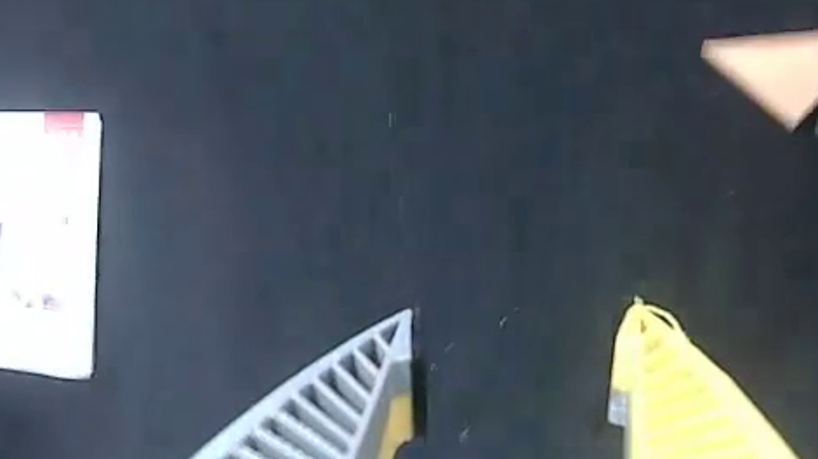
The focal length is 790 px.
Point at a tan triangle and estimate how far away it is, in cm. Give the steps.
Pixel: (792, 63)
Opposite edges: (794, 31), (802, 126)
Span in pixels = √((802 - 794)² + (126 - 31)²) = 95 px
Physical span ≈ 2.8 cm
Depth = focal length × physical span / span in pixels = 790 × 2.8 / 95 = 23.3 cm
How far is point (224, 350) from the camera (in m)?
0.289
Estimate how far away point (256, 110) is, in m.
0.286
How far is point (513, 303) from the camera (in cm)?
26.0
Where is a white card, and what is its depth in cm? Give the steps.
Pixel: (11, 244)
Opposite edges: (13, 112), (13, 369)
Span in pixels = 369 - 112 = 257 px
Physical span ≈ 10.2 cm
Depth = focal length × physical span / span in pixels = 790 × 10.2 / 257 = 31.4 cm
